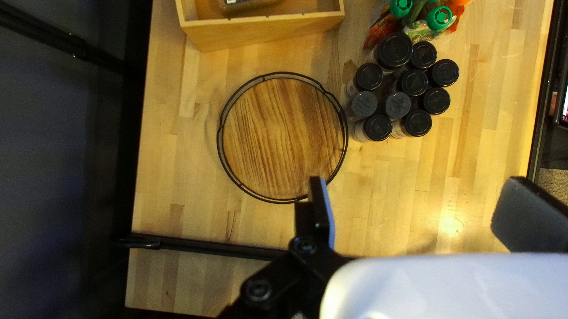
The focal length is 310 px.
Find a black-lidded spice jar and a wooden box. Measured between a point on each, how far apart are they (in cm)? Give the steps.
Black-lidded spice jar: pixel (371, 128), depth ≈ 50.0 cm
Wooden box: pixel (296, 18), depth ≈ 51.3 cm
Offset across the image ≈ 22.1 cm
Depth offset = 51.3 − 50.0 = 1.3 cm
Straight-line distance = √(offset across the image² + depth offset²) = √(22.1² + 1.3²) = 22.1 cm
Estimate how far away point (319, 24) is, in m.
0.552
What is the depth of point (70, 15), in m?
0.622
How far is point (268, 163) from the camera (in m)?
0.589
